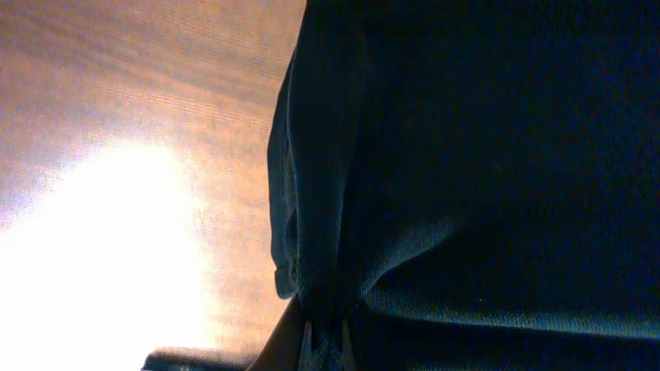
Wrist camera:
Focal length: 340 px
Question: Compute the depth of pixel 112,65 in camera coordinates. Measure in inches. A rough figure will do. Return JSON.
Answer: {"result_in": 10}

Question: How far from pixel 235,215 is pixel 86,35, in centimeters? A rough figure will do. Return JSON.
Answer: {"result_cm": 19}

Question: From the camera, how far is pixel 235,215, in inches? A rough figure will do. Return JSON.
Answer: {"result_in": 13}

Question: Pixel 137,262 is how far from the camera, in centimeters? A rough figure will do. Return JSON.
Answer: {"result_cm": 34}

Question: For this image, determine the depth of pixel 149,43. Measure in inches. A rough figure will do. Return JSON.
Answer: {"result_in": 10}

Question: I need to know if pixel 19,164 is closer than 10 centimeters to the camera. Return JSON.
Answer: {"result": false}

